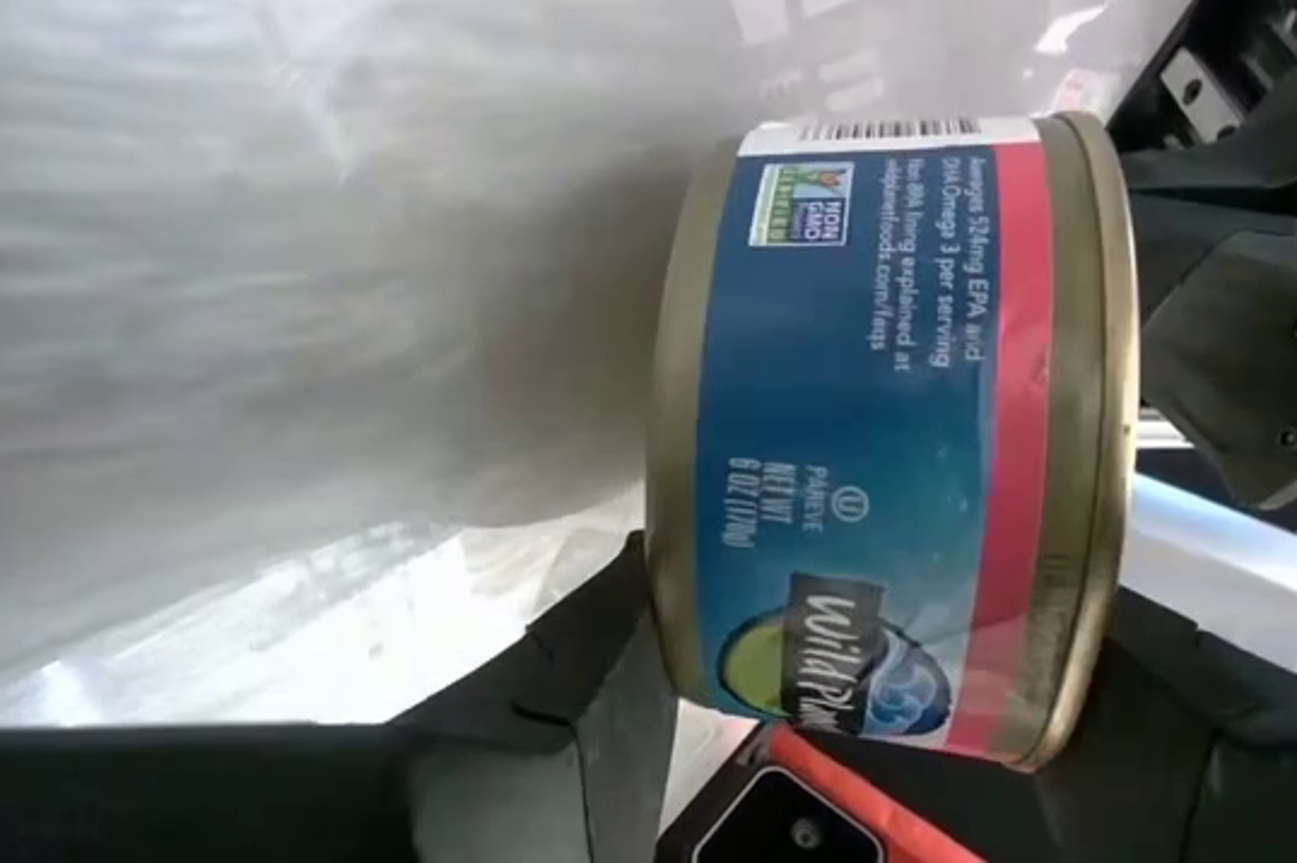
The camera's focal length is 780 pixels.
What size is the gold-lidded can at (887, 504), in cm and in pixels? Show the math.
True size ≈ 6.7 cm
Edge pixels: (869, 734), (917, 121)
Apparent size = sqrt((917 - 869)^2 + (734 - 121)^2) = 615 px
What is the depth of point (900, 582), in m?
0.073
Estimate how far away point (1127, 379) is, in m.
0.069
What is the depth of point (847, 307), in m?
0.072
